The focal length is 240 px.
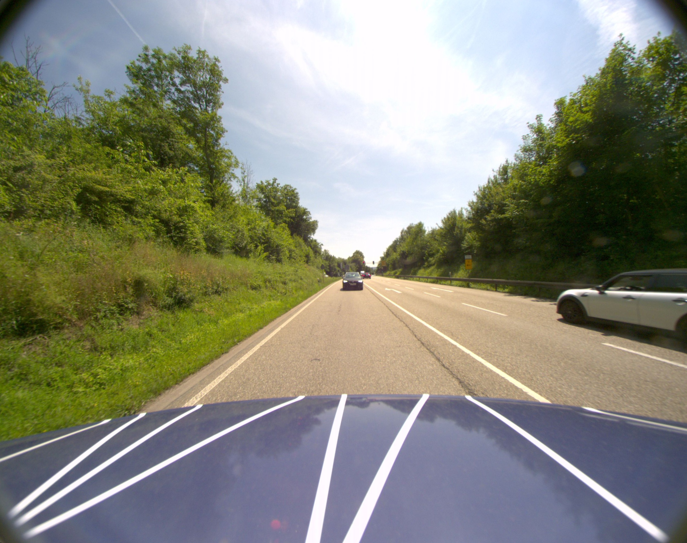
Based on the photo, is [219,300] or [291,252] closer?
[219,300]

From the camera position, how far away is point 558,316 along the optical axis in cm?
793

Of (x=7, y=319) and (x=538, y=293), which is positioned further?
(x=538, y=293)

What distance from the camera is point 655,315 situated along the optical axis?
4.61 meters

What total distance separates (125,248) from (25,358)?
15.8ft

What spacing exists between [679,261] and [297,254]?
28885mm

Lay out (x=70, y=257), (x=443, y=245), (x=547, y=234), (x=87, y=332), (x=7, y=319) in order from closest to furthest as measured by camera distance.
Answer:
(x=7, y=319) → (x=87, y=332) → (x=70, y=257) → (x=547, y=234) → (x=443, y=245)

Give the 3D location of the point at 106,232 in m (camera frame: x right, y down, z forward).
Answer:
(-7.38, -1.30, 7.47)

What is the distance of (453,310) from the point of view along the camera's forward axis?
31.8ft

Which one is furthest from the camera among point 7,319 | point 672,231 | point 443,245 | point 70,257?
point 443,245

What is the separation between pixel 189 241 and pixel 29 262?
17.9ft

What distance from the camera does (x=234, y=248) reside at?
51.7 feet

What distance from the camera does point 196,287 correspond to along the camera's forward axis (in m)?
8.07

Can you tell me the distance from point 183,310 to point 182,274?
1295 millimetres

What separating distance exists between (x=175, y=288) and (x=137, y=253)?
1.49 meters

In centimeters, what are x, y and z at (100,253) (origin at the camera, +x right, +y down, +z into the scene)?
(-637, -55, 630)

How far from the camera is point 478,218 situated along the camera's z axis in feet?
83.9

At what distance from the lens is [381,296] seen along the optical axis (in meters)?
15.2

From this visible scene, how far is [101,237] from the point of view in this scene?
712 centimetres

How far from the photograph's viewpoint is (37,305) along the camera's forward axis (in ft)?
12.4

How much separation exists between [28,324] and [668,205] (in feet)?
69.9

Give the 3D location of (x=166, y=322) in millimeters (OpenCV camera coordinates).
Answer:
(-4563, 1224, 6168)
